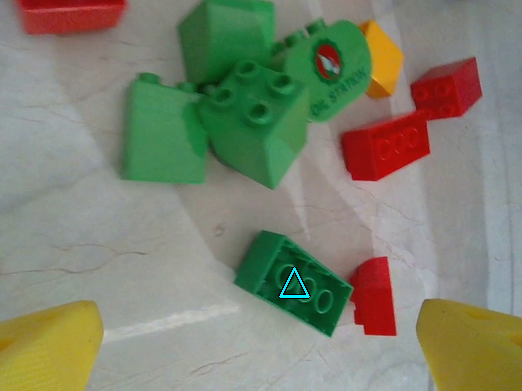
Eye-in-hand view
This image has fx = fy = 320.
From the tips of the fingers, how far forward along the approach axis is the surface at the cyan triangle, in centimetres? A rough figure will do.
6 cm
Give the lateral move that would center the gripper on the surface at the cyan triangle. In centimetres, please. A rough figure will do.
right: 2 cm
